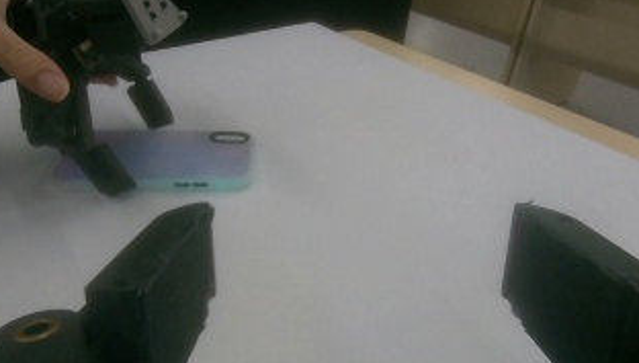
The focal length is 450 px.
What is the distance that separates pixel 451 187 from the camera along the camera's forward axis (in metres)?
0.343

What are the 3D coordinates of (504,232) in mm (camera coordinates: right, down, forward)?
(126, 35, 300)

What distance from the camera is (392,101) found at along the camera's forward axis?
0.468 meters

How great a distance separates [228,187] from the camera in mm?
330

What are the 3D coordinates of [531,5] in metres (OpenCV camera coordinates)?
(0.754, -0.625, 1.596)

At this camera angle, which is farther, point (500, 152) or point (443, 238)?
point (500, 152)

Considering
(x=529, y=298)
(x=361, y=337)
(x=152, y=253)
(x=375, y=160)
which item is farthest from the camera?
(x=375, y=160)

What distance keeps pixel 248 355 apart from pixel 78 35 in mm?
221

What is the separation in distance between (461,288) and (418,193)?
94 millimetres

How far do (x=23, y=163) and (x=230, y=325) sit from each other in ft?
0.770

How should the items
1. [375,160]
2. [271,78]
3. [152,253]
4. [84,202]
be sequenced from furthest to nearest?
[271,78], [375,160], [84,202], [152,253]

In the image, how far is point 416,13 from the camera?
201.8cm

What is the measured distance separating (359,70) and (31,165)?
0.350 m

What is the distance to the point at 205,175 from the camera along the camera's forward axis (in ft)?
1.112

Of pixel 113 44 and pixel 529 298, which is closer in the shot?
pixel 529 298

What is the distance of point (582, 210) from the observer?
12.87 inches

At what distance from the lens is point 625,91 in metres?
1.595

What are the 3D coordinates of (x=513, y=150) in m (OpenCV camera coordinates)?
(0.173, -0.027, 0.397)

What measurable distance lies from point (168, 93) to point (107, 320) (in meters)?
0.428

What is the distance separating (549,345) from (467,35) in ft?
7.019

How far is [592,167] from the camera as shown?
1.241 ft

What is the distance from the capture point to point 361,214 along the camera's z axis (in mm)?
311

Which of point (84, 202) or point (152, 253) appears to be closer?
point (152, 253)
